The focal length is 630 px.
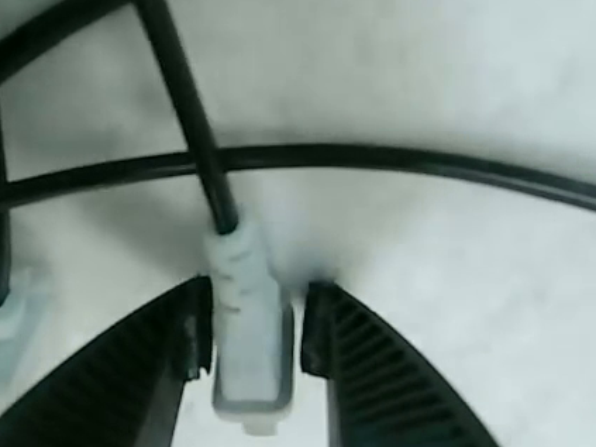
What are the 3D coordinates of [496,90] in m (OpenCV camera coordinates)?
(0.027, -0.018, 0.088)

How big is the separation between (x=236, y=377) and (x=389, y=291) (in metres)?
0.033

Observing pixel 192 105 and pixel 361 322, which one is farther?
pixel 361 322

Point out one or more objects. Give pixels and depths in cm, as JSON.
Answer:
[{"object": "white plug", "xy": [250, 354], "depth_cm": 11.7}]

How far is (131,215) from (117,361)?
0.083ft

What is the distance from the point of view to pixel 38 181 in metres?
0.093

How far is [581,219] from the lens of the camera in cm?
10.2

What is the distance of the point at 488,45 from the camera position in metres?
0.084

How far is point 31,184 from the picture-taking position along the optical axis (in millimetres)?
93

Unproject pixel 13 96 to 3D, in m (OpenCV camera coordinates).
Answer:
(-0.044, -0.020, 0.096)

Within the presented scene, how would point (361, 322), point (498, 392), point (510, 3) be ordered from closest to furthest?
point (510, 3) < point (361, 322) < point (498, 392)

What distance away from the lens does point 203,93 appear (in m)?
0.092

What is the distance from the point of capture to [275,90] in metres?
0.091

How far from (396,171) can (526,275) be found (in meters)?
0.034

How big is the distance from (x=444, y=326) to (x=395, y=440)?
0.037 meters

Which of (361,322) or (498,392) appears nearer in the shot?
(361,322)

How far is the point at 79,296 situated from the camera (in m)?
0.127

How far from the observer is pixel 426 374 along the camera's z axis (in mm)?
102
